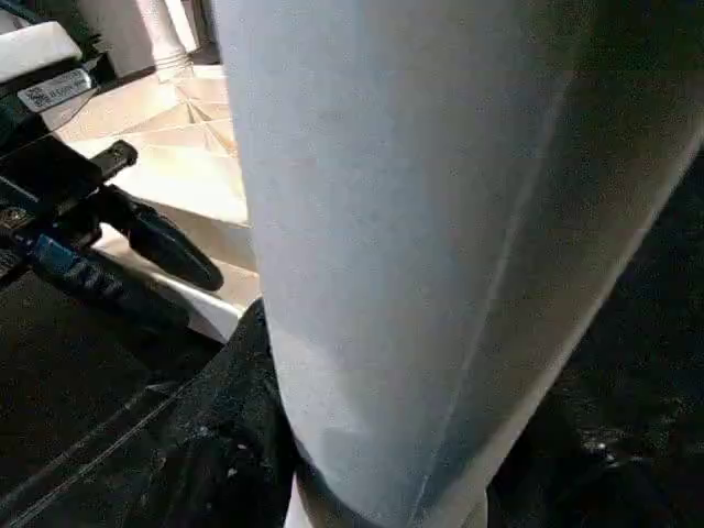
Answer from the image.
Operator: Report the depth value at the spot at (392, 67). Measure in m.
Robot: ~0.036 metres
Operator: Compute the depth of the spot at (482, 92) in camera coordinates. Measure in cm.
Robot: ~3.6 centimetres
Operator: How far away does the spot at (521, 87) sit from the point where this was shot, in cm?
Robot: ~3.5 centimetres
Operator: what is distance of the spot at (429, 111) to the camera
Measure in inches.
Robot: ~1.5 inches
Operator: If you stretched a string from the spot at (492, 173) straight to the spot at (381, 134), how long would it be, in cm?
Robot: ~1.1 centimetres
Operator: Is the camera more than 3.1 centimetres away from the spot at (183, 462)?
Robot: Yes
